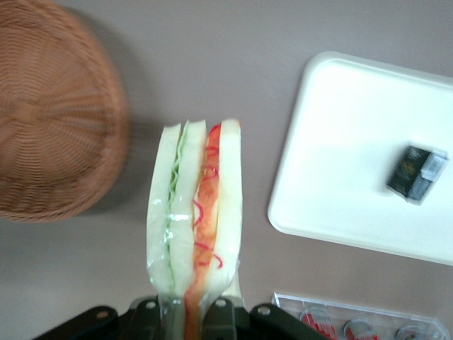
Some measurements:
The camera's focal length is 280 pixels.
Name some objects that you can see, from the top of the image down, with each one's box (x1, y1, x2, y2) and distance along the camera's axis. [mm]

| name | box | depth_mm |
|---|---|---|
| brown wicker basket | [0, 0, 129, 222] | 382 |
| white tray | [268, 52, 453, 265] | 389 |
| small black box | [387, 146, 447, 203] | 370 |
| clear plastic container | [272, 293, 451, 340] | 501 |

